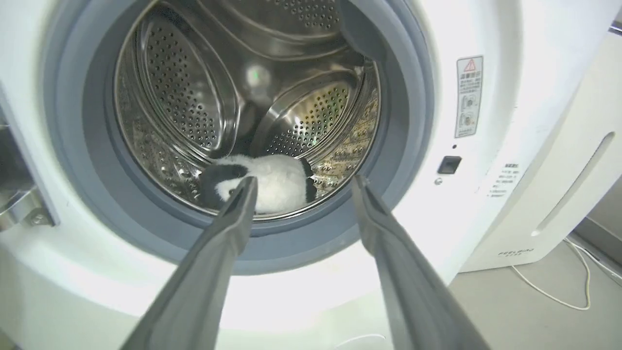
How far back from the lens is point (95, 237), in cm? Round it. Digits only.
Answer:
24
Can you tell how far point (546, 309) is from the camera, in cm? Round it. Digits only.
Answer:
66
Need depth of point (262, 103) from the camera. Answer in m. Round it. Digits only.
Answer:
0.58
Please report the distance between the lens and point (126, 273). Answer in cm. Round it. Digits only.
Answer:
27
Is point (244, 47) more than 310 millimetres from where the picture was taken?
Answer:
Yes
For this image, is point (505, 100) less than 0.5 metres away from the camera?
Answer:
Yes
